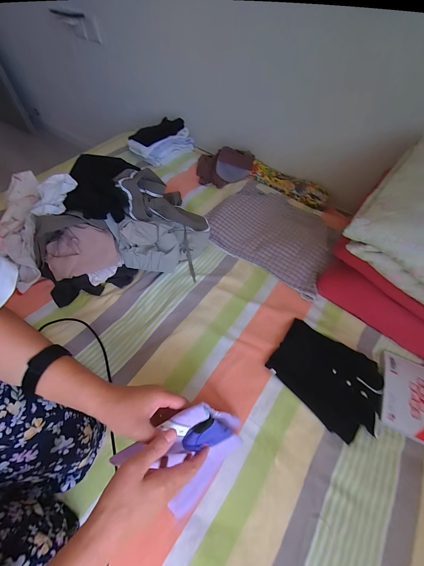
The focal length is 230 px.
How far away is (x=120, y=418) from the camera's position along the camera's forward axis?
308mm

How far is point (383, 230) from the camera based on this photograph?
450 millimetres

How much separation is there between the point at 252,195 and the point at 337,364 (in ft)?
2.06

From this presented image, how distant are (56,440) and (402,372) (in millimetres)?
716

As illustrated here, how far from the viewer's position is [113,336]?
0.56 metres

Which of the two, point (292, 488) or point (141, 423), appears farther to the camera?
point (292, 488)

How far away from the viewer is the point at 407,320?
53.9cm

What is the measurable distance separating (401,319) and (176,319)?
1.815ft

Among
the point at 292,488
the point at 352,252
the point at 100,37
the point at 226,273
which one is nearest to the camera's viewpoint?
the point at 292,488

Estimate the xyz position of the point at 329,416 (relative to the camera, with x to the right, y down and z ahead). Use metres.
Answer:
(0.247, 0.279, 0.473)

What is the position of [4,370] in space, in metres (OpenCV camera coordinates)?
(-0.276, 0.117, 0.301)

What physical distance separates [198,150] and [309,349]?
3.380 feet

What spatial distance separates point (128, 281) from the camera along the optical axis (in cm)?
63.8

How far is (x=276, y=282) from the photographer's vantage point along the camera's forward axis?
2.189 feet

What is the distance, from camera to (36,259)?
1.999ft

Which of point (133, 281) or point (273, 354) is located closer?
point (273, 354)

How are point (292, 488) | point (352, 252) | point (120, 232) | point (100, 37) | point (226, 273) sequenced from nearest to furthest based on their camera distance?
point (292, 488)
point (352, 252)
point (120, 232)
point (226, 273)
point (100, 37)

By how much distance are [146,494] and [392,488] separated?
461mm

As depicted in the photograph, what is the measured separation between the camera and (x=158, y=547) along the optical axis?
1.193ft

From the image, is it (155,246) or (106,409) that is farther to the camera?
(155,246)

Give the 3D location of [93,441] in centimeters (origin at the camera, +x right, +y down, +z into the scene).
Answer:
(-21.4, 28.6, 40.6)

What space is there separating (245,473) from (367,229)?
534 mm

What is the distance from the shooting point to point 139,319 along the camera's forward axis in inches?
23.12
